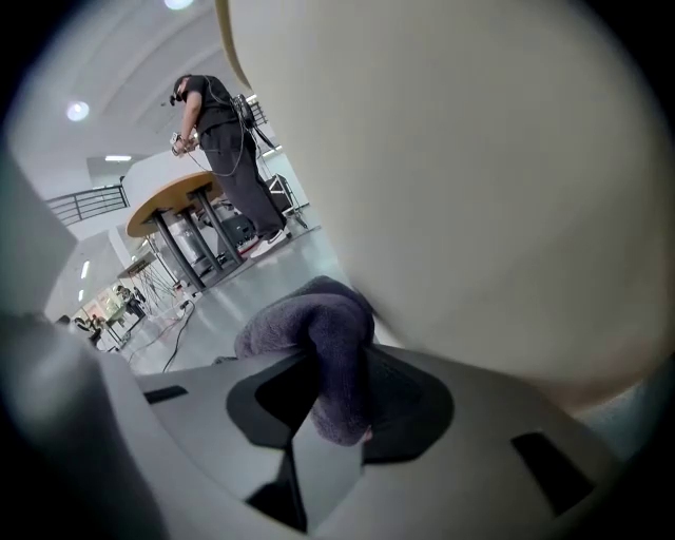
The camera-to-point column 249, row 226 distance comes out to 1.99 m.
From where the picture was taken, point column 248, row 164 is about 0.82 m away.
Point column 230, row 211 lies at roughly 1.70 m from the camera.
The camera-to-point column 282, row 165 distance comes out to 4.68 m.
